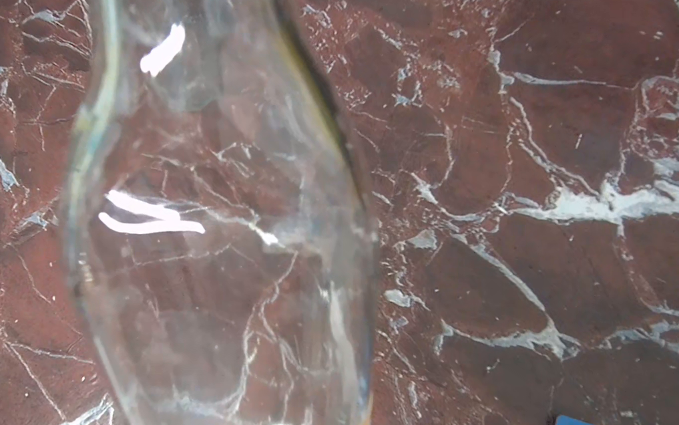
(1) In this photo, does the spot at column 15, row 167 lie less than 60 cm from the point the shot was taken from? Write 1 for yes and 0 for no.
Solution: 1
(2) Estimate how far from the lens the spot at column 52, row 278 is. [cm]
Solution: 22.7 cm
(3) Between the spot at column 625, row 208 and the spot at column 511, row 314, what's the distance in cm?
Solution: 7.8 cm
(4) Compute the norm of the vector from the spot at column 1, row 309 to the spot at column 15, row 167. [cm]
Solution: 7.9 cm
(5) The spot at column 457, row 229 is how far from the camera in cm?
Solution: 24.9 cm
